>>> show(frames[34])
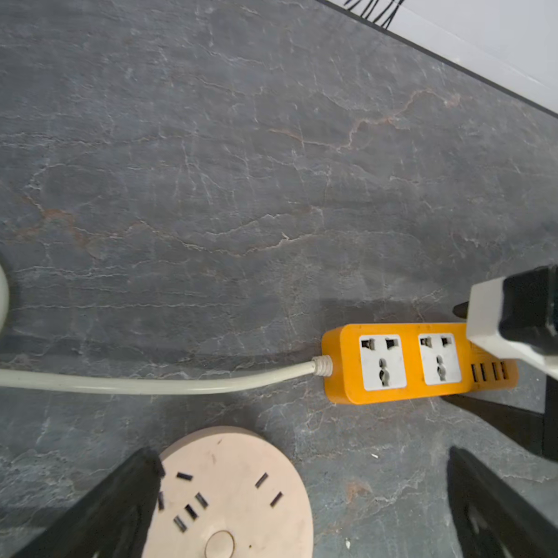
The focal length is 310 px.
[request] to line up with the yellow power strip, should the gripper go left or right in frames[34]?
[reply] Right.
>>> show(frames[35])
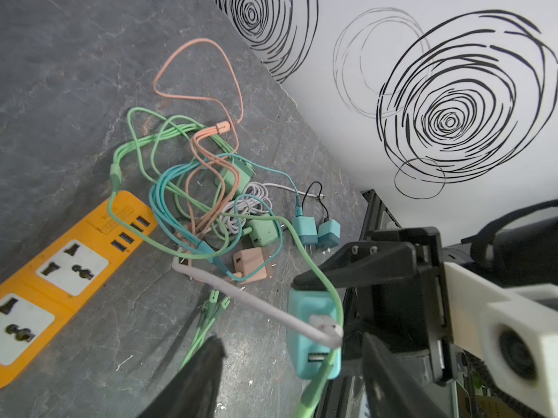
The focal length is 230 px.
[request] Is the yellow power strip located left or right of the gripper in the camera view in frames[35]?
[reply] Left.
